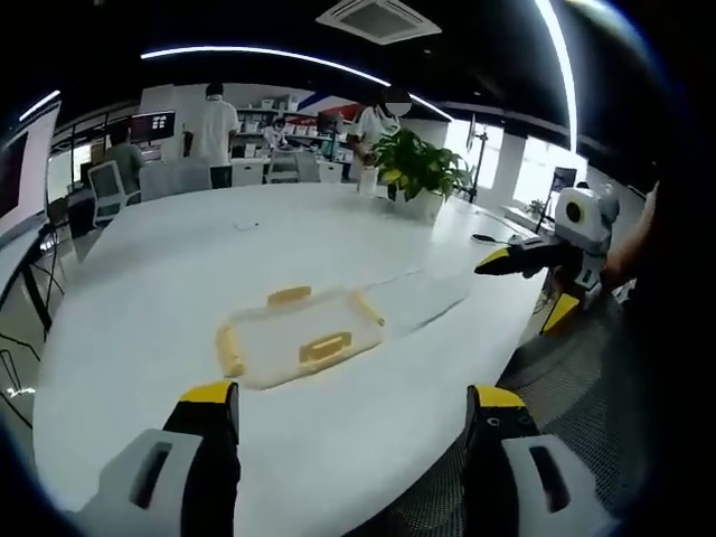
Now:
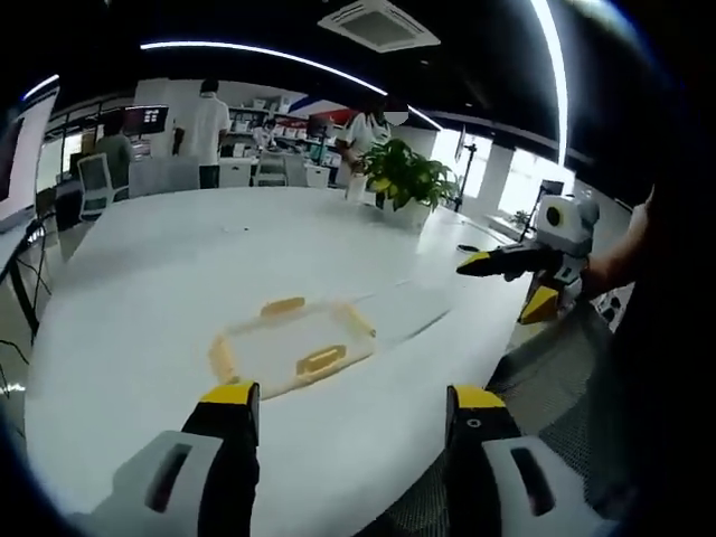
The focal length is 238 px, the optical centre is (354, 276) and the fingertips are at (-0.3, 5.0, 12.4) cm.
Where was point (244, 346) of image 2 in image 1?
[250, 334]
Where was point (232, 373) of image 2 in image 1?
[236, 360]
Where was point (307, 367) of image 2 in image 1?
[310, 355]
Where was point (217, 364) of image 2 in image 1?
[222, 351]
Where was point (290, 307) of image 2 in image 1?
[296, 296]
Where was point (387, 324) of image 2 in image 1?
[397, 313]
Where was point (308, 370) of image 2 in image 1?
[312, 358]
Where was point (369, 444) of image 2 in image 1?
[376, 436]
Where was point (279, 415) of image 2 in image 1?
[283, 404]
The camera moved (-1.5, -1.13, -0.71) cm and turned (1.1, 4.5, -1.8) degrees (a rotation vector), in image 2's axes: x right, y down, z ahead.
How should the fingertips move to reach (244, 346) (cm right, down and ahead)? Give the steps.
In image 1: (250, 334)
Lens distortion: too large to triangulate
Estimated depth ≈ 25.1 cm
Right of the camera ≈ -13.0 cm
Down from the camera ≈ 8.2 cm
Offset = (right, down, depth) - fingertips = (-13.0, 8.2, 25.1) - (-0.3, 5.0, 12.4) = (-12.7, 3.2, 12.7) cm
If I closed now, would that point be between the fingertips? no
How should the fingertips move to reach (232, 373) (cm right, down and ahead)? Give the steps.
In image 1: (236, 360)
Lens distortion: too large to triangulate
Estimated depth ≈ 20.6 cm
Right of the camera ≈ -12.5 cm
Down from the camera ≈ 9.9 cm
Offset = (right, down, depth) - fingertips = (-12.5, 9.9, 20.6) - (-0.3, 5.0, 12.4) = (-12.2, 4.9, 8.2) cm
If I closed now, would that point be between the fingertips? no
